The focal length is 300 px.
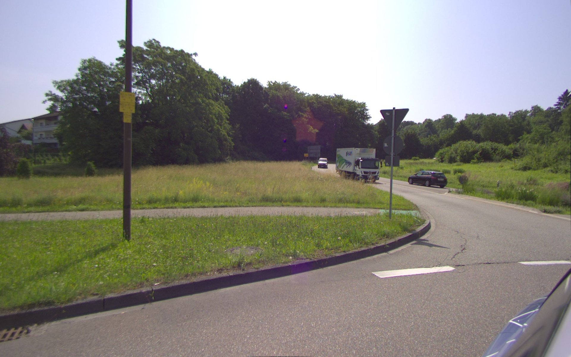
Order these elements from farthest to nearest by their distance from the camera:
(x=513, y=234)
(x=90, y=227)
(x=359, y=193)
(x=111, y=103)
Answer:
(x=111, y=103) → (x=359, y=193) → (x=513, y=234) → (x=90, y=227)

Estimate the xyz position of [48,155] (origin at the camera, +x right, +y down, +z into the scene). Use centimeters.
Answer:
(-4985, -413, 6310)

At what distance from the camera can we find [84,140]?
44.5 m

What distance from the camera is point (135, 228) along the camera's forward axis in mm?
7178

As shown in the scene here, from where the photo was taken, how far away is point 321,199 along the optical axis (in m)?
14.2

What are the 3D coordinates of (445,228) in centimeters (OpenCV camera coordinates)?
(476, 150, 857)

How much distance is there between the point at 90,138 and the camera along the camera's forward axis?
4216 centimetres

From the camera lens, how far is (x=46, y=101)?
42221 mm

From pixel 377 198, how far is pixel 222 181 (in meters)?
12.0

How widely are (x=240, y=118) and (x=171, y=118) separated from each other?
33.5 metres

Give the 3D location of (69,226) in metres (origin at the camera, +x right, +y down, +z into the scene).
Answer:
(-5.08, 1.19, 7.06)

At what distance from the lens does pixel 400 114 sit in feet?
29.2

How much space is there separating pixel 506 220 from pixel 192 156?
41.7 meters

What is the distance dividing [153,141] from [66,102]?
1247cm

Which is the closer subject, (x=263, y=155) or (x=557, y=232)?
(x=557, y=232)

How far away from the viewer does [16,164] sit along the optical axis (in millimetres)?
32599

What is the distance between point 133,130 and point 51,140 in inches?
1518

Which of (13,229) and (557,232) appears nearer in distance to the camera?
(13,229)

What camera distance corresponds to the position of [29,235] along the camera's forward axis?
601 cm

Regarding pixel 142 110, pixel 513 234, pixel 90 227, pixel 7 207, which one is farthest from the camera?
pixel 142 110

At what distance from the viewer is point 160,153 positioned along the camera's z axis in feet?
148

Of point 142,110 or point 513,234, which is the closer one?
point 513,234

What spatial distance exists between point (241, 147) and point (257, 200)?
61.3 m
